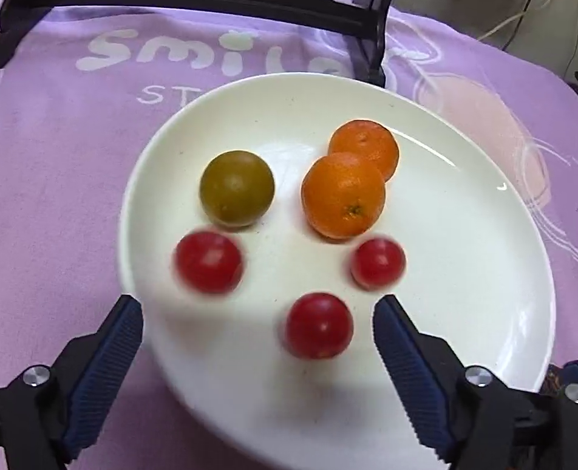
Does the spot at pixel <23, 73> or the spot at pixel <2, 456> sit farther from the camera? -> The spot at pixel <23, 73>.
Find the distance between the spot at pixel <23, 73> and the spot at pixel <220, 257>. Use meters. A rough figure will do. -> 0.25 meters.
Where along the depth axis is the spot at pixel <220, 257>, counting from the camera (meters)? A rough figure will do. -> 0.16 meters.
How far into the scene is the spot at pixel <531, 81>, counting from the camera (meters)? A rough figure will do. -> 0.41 meters.
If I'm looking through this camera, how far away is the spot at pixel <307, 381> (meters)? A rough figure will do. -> 0.16 meters.
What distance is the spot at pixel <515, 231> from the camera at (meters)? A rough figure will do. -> 0.23 meters.
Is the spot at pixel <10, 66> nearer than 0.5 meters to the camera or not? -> Yes.
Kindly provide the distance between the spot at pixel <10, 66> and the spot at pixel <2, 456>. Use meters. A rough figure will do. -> 0.31 meters.
